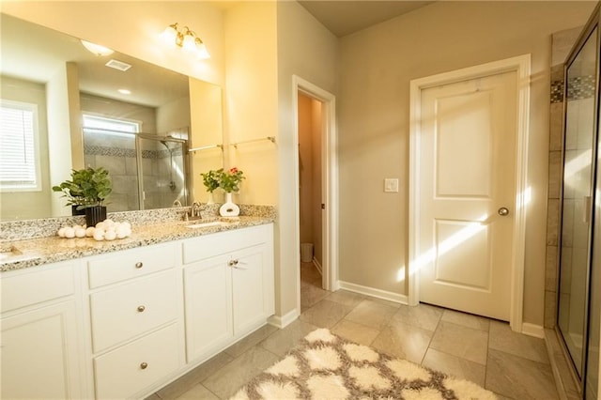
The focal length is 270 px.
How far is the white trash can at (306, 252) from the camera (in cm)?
412.9
